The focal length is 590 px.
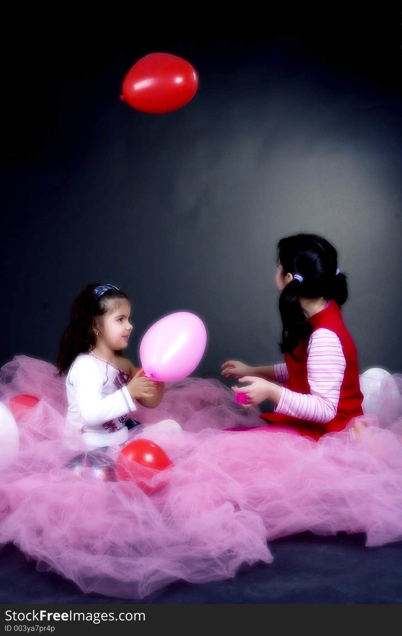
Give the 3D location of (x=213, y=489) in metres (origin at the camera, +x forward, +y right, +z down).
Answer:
(1.60, 0.03, 0.46)

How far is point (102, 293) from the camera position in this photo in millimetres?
2092

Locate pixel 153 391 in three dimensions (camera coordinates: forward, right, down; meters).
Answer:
(1.93, -0.16, 0.24)

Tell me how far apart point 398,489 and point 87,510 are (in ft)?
2.78

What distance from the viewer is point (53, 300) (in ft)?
10.9

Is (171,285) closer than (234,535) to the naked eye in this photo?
No

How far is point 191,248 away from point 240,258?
0.94 ft

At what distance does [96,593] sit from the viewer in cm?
131

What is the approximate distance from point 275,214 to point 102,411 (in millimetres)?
1892

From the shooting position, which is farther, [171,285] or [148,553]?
[171,285]

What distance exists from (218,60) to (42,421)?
2296 mm

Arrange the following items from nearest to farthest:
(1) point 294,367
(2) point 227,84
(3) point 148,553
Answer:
1. (3) point 148,553
2. (1) point 294,367
3. (2) point 227,84

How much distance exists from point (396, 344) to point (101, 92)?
2.17 meters

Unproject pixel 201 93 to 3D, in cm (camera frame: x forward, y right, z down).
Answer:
(335, 0, -127)

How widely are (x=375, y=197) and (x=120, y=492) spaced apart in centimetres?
247

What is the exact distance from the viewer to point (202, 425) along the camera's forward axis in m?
2.40

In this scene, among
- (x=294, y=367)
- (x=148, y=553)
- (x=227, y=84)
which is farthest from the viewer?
(x=227, y=84)

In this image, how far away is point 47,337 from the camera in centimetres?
331

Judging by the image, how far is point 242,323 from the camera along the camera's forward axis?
340 centimetres

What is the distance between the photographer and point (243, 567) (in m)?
1.43

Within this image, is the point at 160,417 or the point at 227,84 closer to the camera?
the point at 160,417

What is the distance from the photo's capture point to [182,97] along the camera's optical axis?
7.88 ft

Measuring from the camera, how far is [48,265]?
333 cm
